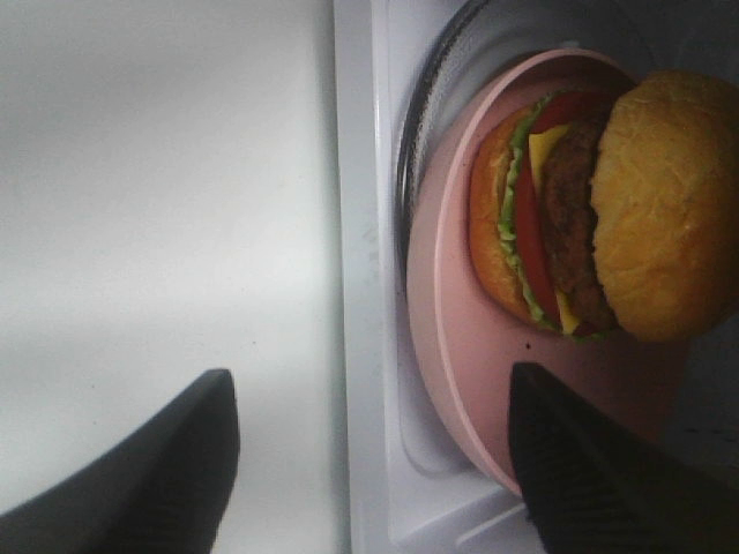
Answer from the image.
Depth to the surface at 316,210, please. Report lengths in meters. 0.269
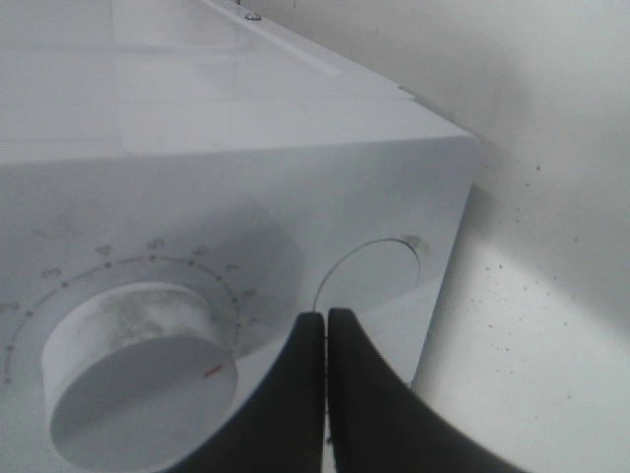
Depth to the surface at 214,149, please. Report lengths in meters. 0.098
